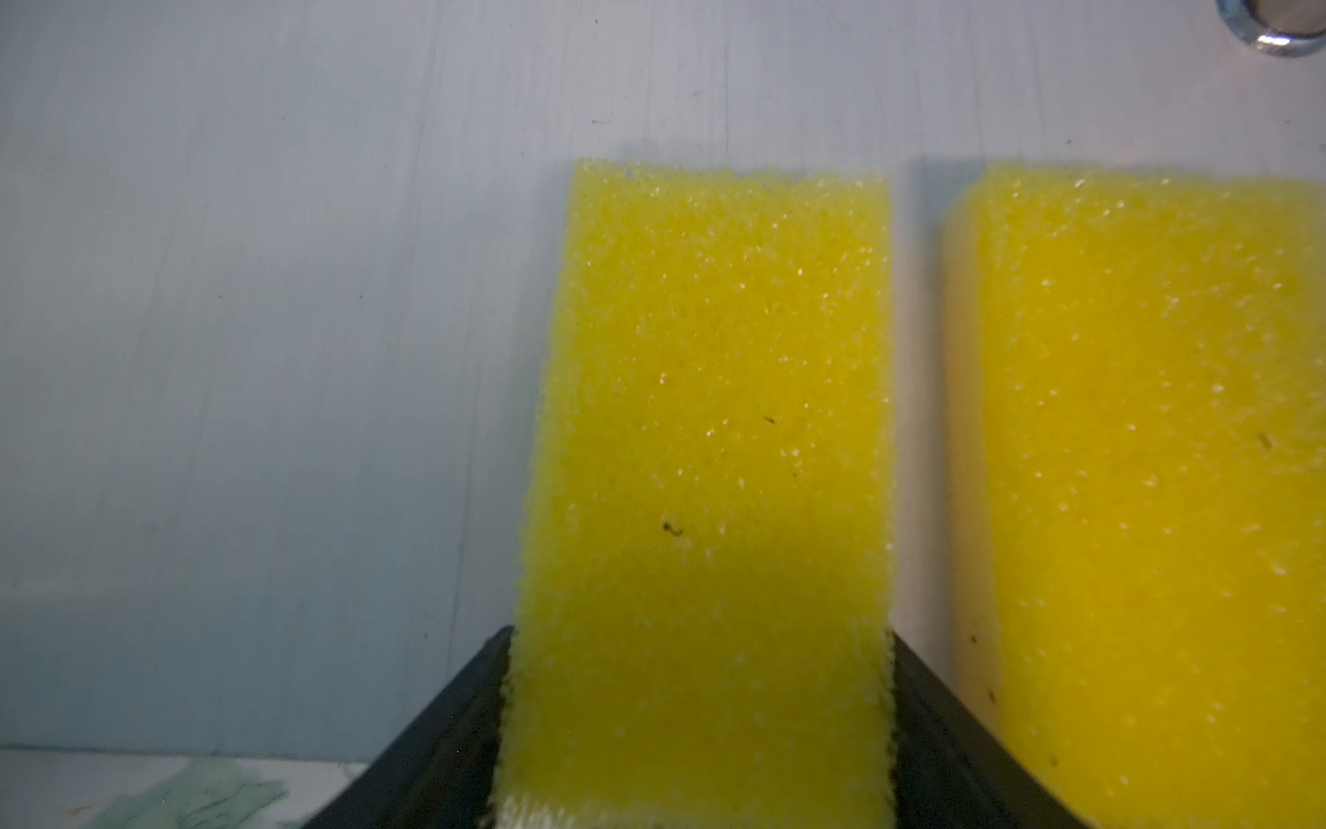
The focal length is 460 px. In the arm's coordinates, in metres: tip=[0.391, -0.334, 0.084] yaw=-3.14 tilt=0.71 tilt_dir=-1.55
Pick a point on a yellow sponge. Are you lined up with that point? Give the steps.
Yellow sponge: pixel (706, 430)
Where the gripper would land if it went straight down: (687, 653)
Offset right in the image ≈ 0.004 m
Offset up in the image ≈ 0.040 m
Image right, in the arm's axes = (cos(yaw), sin(yaw)) = (cos(-3.14), sin(-3.14)) = (-1.000, -0.002)
Image up, in the arm's axes = (-sin(yaw), cos(yaw)) = (0.002, -1.000)
Move = offset right × image right + offset up × image up = 0.004 × (-1.000, -0.002) + 0.040 × (0.002, -1.000) = (-0.004, -0.040) m
Target = tip + move = (0.391, -0.334) + (-0.004, -0.040) = (0.387, -0.374) m
Length of the move = √((-0.004)² + (-0.040)²) = 0.040 m
Lined up (within 0.02 m)? 0.040 ≥ 0.02, so no
